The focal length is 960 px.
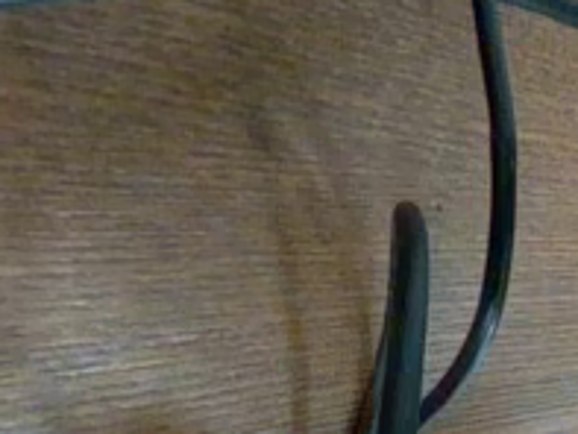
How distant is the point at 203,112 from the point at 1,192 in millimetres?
32

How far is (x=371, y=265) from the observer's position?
17.4 cm

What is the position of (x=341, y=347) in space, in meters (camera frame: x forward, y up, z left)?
(0.175, -0.024, -0.010)

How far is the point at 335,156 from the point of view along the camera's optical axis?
0.16 m

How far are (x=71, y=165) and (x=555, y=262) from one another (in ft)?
0.39

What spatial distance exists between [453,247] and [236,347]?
0.05m

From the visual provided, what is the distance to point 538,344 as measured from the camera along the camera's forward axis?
213 mm

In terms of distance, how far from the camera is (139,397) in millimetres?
150

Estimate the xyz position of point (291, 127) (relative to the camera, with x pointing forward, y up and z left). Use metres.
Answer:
(0.155, 0.014, -0.001)

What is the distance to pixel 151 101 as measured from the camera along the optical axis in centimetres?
13.9

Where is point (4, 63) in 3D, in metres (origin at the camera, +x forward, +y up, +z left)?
(0.126, 0.019, 0.036)

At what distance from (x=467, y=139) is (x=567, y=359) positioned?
2.82 inches

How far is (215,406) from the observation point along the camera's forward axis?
0.526 feet

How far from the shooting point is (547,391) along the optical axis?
0.22 metres

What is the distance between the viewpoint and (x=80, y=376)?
0.14 metres

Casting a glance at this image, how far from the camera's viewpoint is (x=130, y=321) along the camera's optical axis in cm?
14.6

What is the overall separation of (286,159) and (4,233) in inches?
1.83
